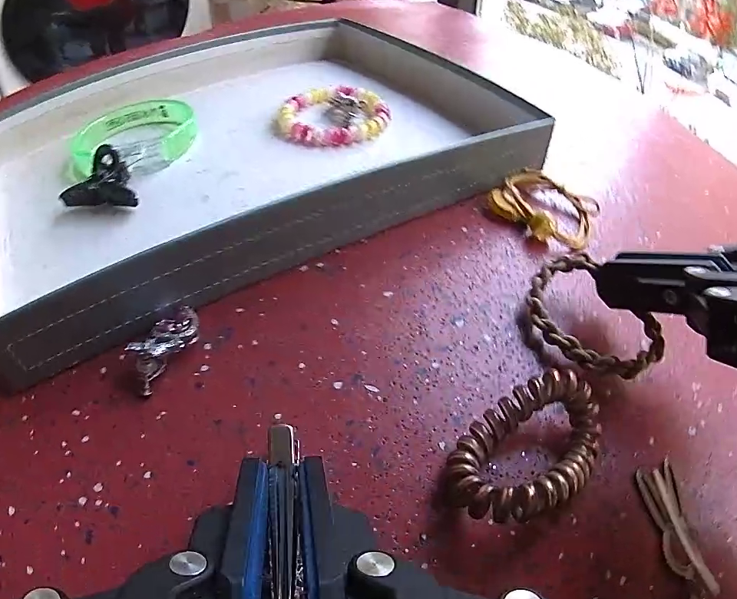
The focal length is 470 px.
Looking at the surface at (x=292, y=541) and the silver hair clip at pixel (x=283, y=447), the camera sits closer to the surface at (x=292, y=541).
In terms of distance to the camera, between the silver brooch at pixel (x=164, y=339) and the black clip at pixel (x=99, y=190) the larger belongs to the black clip.
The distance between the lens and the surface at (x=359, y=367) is 16.1 cm.
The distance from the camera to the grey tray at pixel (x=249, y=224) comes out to 15.7 cm.
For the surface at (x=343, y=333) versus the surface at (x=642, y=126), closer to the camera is the surface at (x=343, y=333).
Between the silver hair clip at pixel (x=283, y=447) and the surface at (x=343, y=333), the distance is 5.8 cm.
